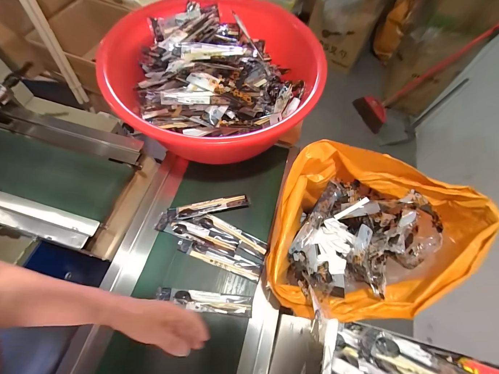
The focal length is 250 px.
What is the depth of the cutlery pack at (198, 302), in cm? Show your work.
Edge pixels: (155, 296), (252, 307)
Real span ≈ 24.1 cm
Span in pixels = √((252 − 155)² + (307 − 296)²) = 98 px
Distance from the camera = focal length × real span ÷ span in pixels = 250 × 24.1 ÷ 98 = 61.5 cm
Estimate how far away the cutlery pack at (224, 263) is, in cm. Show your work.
Edge pixels: (178, 241), (260, 274)
Real span ≈ 23.7 cm
Span in pixels = √((260 − 178)² + (274 − 241)²) = 88 px
Distance from the camera = focal length × real span ÷ span in pixels = 250 × 23.7 ÷ 88 = 67.3 cm
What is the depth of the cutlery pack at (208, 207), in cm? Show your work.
Edge pixels: (168, 215), (247, 199)
Real span ≈ 23.4 cm
Span in pixels = √((247 − 168)² + (215 − 199)²) = 81 px
Distance from the camera = focal length × real span ÷ span in pixels = 250 × 23.4 ÷ 81 = 72.2 cm
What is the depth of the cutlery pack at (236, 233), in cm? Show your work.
Edge pixels: (195, 217), (265, 254)
Real span ≈ 22.2 cm
Span in pixels = √((265 − 195)² + (254 − 217)²) = 79 px
Distance from the camera = focal length × real span ÷ span in pixels = 250 × 22.2 ÷ 79 = 70.3 cm
